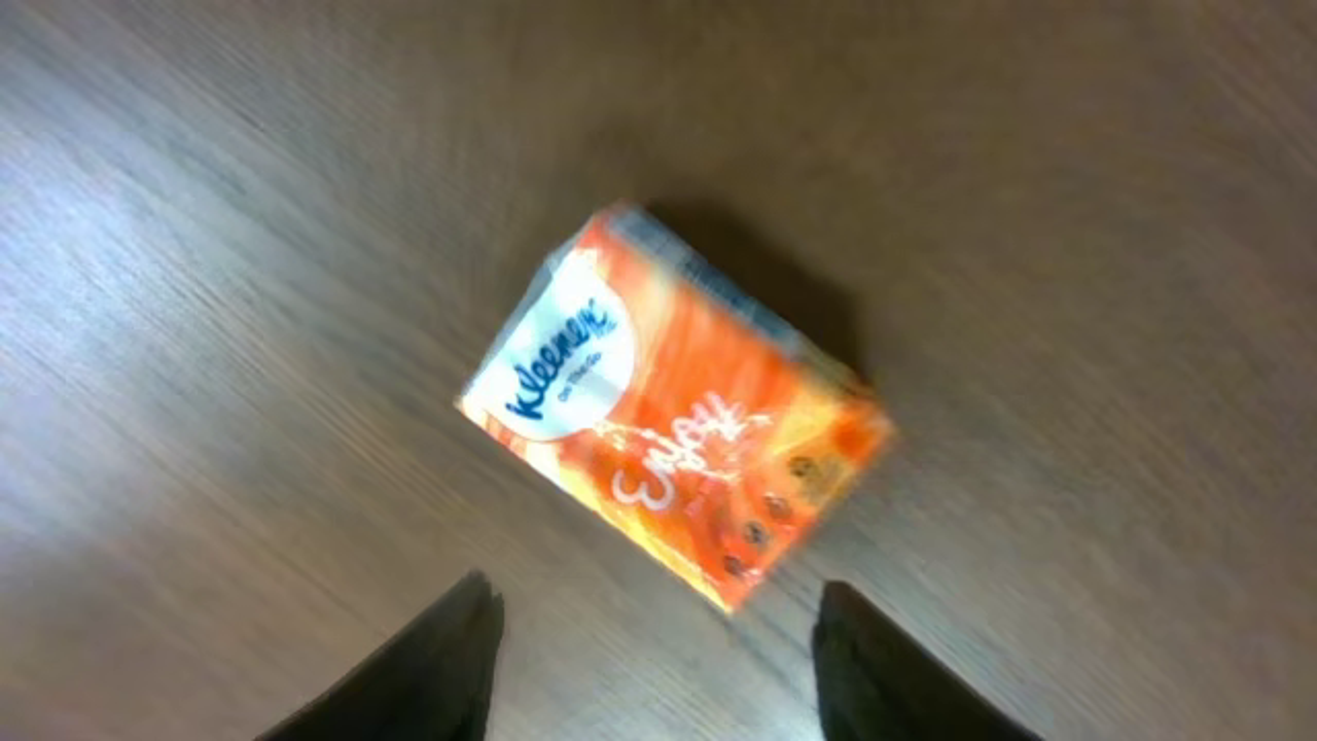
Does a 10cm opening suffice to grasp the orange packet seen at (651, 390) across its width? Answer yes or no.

yes

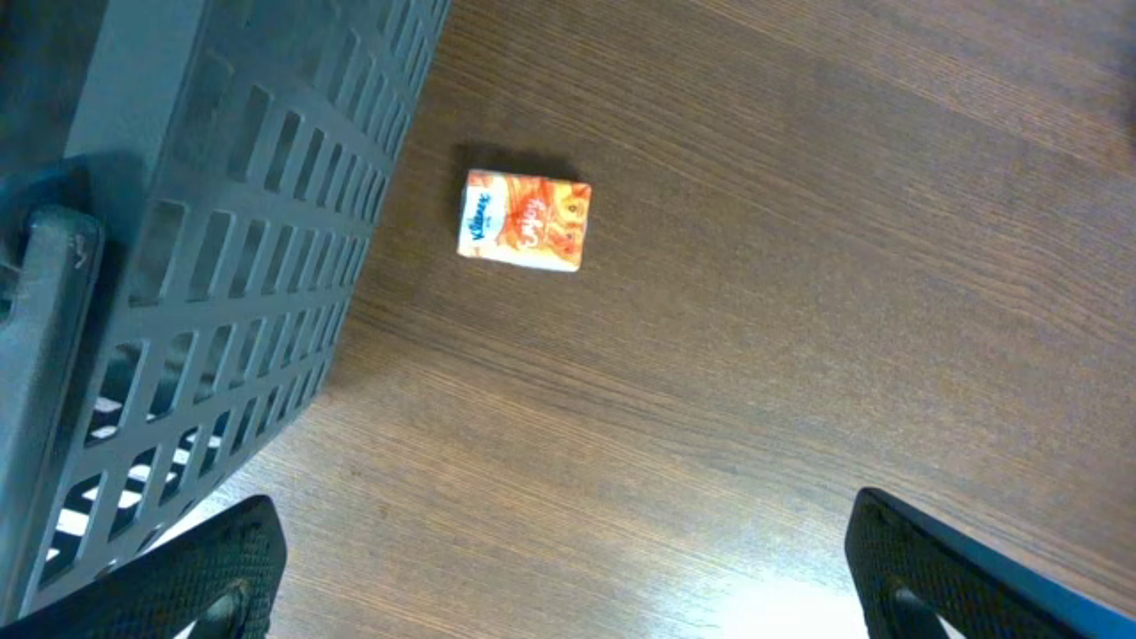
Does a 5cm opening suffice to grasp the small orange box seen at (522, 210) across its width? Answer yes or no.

no

